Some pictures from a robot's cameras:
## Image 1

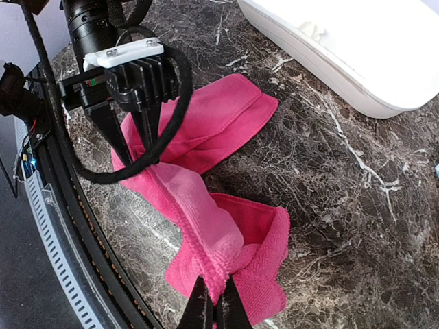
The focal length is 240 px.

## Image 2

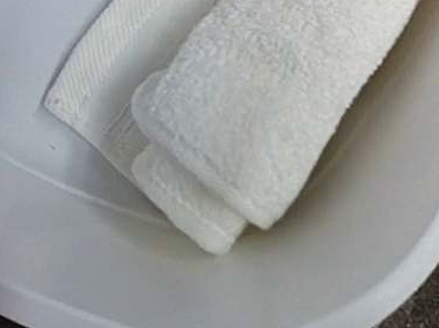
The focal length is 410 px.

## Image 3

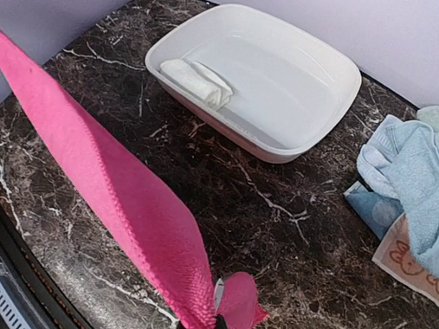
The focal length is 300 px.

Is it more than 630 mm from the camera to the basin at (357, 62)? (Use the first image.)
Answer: No.
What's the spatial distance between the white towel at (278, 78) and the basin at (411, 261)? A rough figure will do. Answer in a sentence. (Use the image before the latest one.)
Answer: The distance is about 53 mm.
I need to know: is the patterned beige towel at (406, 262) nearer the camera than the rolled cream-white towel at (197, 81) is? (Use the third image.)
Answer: Yes.
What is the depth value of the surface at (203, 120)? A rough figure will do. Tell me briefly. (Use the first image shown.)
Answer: About 296 mm.
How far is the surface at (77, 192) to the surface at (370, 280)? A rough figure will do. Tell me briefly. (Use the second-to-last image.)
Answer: approx 104 mm
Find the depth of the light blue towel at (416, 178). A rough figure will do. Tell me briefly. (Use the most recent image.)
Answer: 379 mm from the camera.
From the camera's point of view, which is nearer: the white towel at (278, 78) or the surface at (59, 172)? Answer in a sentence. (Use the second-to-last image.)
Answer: Pretty sure it's the white towel at (278, 78).
